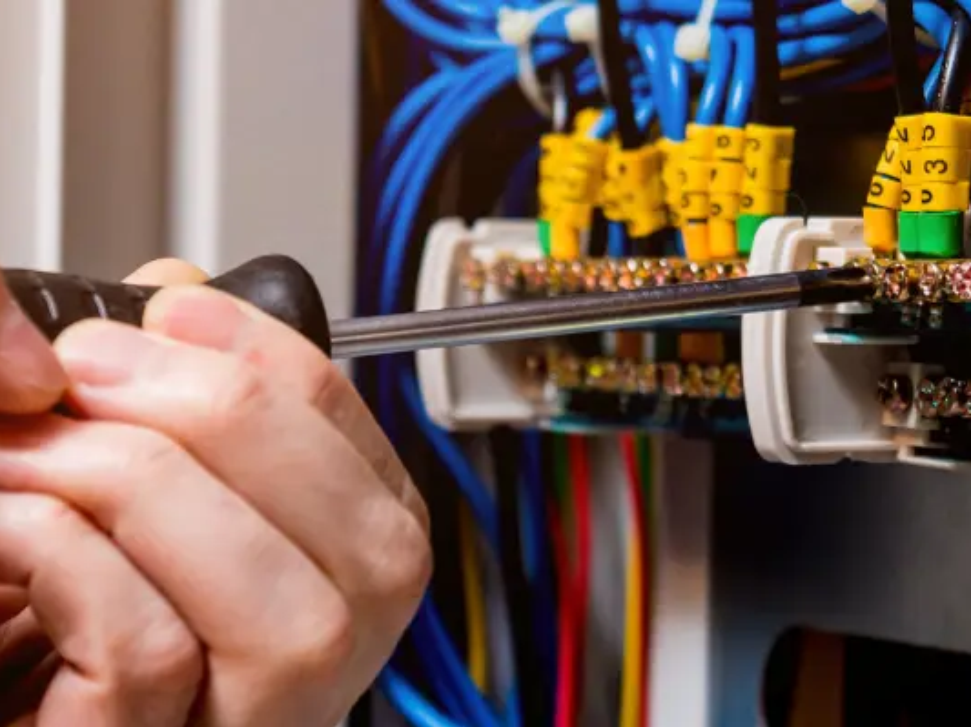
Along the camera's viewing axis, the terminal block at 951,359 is 581 mm out.
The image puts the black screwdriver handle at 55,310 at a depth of 475 mm.
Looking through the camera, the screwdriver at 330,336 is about 511 mm away.
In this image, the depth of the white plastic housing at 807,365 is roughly 581 mm.
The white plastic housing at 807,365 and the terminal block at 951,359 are 29 mm apart.
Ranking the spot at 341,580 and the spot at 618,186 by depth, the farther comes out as the spot at 618,186.
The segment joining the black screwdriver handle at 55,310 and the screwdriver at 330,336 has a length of 57 mm.
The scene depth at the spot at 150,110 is 688 mm.
